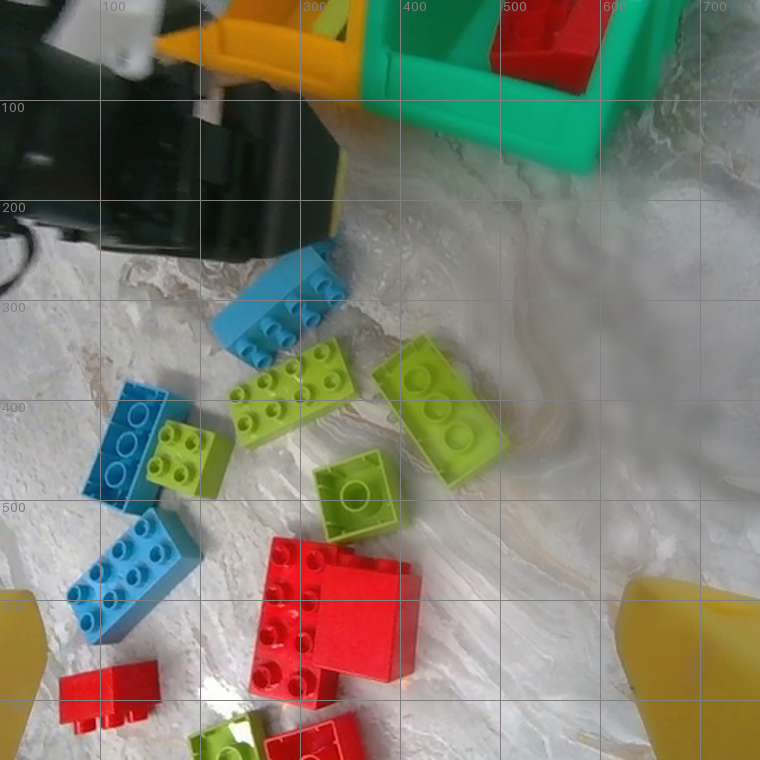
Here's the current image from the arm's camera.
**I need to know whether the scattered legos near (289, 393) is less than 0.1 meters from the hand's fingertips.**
Nope.

